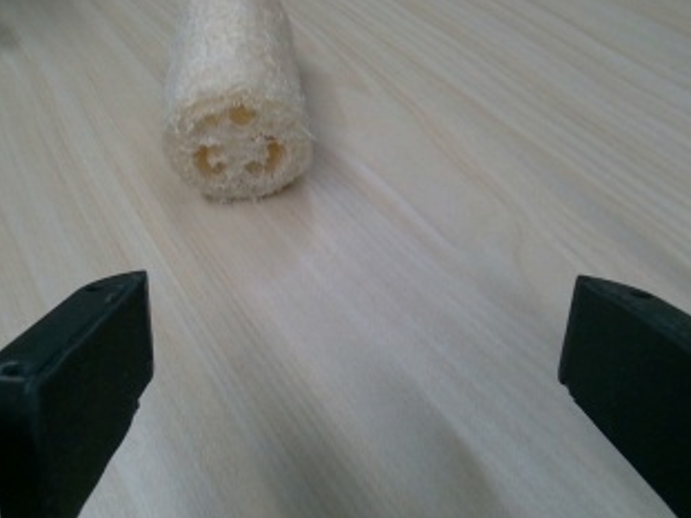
Out of the loofah at pixel (x=236, y=92) and the spot at pixel (x=5, y=223), which is closer in?
=> Going with the loofah at pixel (x=236, y=92).
Find the depth of the spot at pixel (x=385, y=467).
=> About 12.8 cm from the camera.
Does the spot at pixel (x=274, y=387) appear closer to the camera than the spot at pixel (x=23, y=150) in this picture? Yes or no?
=> yes
In this picture, how far from the camera is the spot at pixel (x=569, y=361)?
=> I'd estimate 9.2 cm.
How far into the scene is the spot at pixel (x=269, y=465), counting from the camera?
=> Somewhere near 12.7 cm.
Where along the depth axis is the spot at pixel (x=369, y=61), counting from the camera?
=> That's 22.5 cm.
How much distance lies between the loofah at pixel (x=236, y=92) and the spot at pixel (x=385, y=467), point to point?
=> Just about 11.3 cm.
